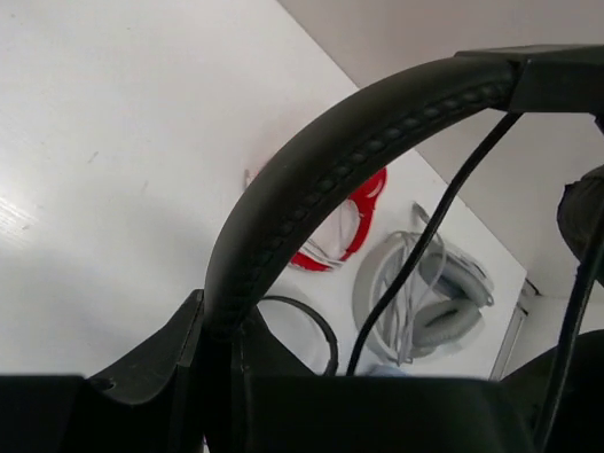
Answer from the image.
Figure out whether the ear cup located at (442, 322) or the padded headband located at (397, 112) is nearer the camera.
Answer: the padded headband
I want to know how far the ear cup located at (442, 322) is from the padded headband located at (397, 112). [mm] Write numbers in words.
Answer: six hundred fifty-eight millimetres
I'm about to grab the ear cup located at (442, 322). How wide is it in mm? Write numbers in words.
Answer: one hundred one millimetres
